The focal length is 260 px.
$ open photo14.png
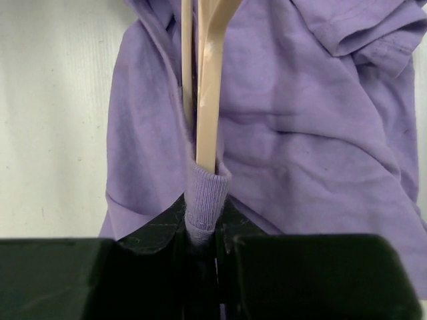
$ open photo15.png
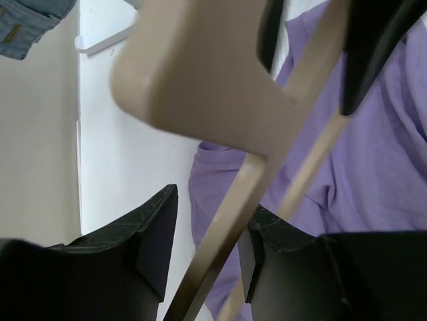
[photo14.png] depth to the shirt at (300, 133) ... 17.6 cm.
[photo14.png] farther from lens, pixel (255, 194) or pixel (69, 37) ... Pixel (69, 37).
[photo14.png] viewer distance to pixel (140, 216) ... 23.2 cm.
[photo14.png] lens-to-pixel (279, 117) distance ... 18.1 cm.
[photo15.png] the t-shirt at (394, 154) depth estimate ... 26.2 cm.
